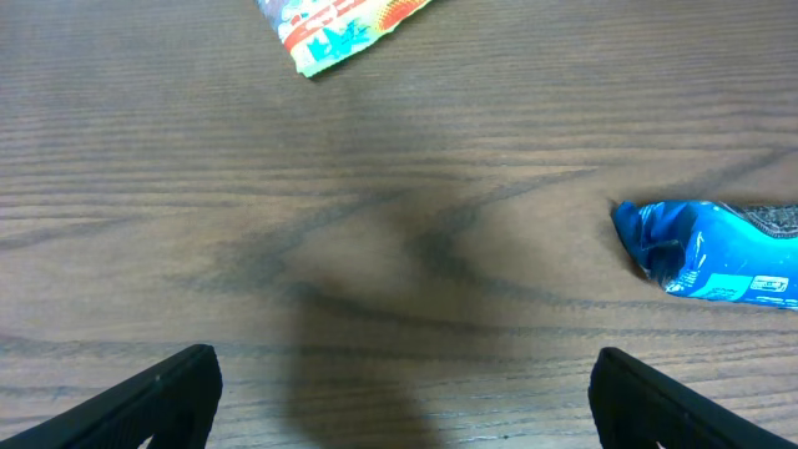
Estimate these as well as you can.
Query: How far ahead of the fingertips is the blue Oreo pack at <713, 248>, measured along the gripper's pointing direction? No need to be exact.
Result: 7 centimetres.
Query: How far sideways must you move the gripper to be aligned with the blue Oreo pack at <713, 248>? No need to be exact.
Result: 13 centimetres to the right.
